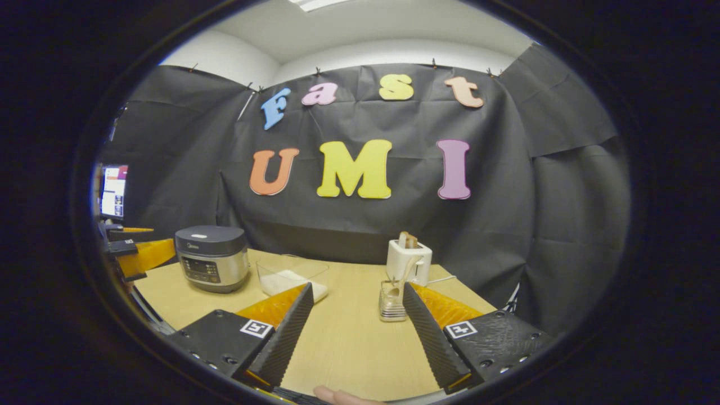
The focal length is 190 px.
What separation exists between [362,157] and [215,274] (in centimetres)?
77.9

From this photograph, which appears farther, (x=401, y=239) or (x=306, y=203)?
(x=306, y=203)

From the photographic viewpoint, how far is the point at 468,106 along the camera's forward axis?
25.96 inches

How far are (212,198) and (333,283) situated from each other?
38.43 inches

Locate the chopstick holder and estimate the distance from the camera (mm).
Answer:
[392,304], 407 mm

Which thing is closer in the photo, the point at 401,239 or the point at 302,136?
the point at 401,239

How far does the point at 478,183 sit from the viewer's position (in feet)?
2.263

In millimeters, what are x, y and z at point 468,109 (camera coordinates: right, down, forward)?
(575, -638, 661)

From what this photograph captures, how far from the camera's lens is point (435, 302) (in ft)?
0.349

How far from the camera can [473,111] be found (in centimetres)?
65.1

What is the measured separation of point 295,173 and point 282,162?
0.124m

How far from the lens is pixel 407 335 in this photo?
339mm

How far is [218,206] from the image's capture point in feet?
3.143

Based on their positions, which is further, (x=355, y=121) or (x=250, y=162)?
(x=250, y=162)

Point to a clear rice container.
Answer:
[292, 277]

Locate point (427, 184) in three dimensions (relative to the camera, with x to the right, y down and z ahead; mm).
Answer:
(303, -170, 738)

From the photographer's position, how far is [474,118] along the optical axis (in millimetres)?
650

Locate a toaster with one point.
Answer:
(409,260)

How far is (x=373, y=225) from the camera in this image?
0.821m

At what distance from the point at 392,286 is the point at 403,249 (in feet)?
0.578
